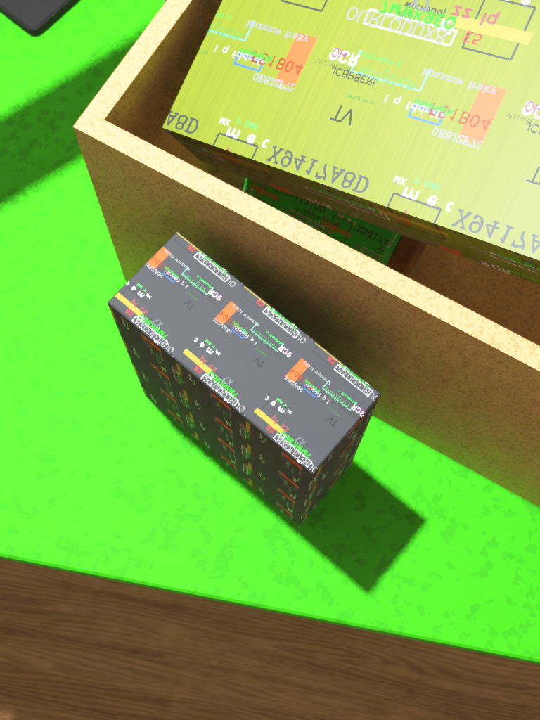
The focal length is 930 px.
| the point at [101, 81] range from camera | 80.6 centimeters |
| less depth (the box at [242, 377] vs the point at [268, 495]) | The box at [242, 377] |
| the point at [326, 227] distance from lens | 69.2 centimeters |
| deeper of the point at [215, 448] and the point at [408, 84] | The point at [215, 448] |
